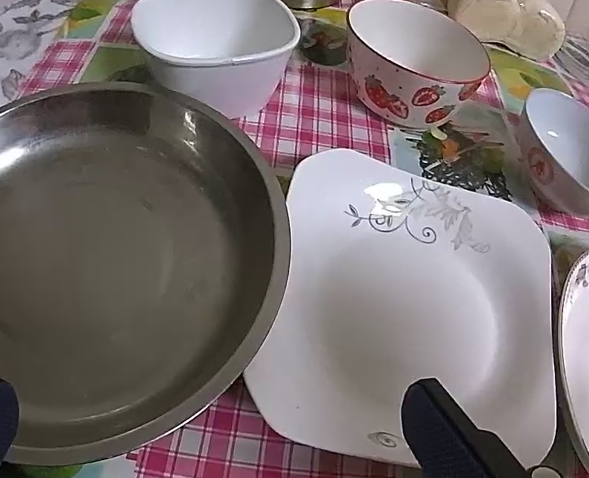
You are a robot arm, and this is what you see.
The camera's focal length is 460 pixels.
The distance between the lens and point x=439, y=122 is 32.2 cm.
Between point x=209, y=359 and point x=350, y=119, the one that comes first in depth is point x=209, y=359.
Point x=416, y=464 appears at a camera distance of 17.5 cm.
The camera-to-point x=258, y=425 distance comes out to 20.0 cm.
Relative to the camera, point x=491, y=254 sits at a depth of 26.2 cm.
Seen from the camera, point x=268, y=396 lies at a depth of 18.0 cm.
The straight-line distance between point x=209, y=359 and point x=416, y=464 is 10.6 cm.
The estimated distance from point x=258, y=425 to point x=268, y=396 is 3.1 cm.
